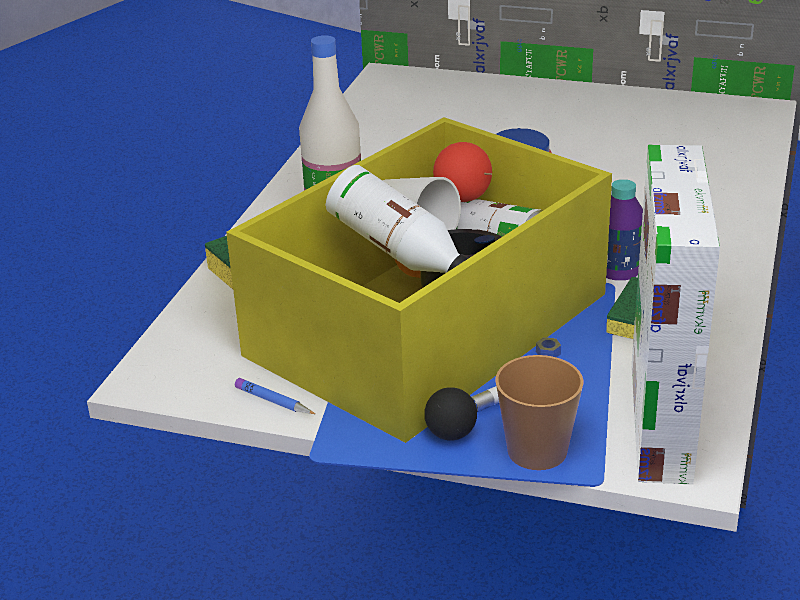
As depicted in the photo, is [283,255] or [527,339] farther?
[527,339]

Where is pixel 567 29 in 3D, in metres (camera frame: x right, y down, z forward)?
(0.277, -0.447, 2.171)

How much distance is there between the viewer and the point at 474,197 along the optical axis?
1619 mm

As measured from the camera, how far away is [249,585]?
8.051ft

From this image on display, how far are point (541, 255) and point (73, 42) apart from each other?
3691mm

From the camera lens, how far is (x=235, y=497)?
2664 mm

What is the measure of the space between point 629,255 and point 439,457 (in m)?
0.43

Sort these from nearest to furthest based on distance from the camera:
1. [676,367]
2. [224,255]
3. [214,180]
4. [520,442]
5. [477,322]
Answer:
[676,367]
[520,442]
[477,322]
[224,255]
[214,180]

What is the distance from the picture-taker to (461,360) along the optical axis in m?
1.44

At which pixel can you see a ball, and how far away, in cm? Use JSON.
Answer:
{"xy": [450, 413], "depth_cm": 138.0}

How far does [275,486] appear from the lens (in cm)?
268.8

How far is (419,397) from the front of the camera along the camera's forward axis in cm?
140.4

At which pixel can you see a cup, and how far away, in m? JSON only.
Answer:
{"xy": [538, 425], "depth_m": 1.325}

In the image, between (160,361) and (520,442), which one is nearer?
(520,442)

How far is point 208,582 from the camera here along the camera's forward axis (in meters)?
2.46

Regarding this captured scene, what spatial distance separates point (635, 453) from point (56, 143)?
10.100 feet

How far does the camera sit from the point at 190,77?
4.50m

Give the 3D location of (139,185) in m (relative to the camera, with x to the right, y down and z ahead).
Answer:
(-0.760, -0.334, 3.836)

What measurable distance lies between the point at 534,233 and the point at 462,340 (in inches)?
5.88
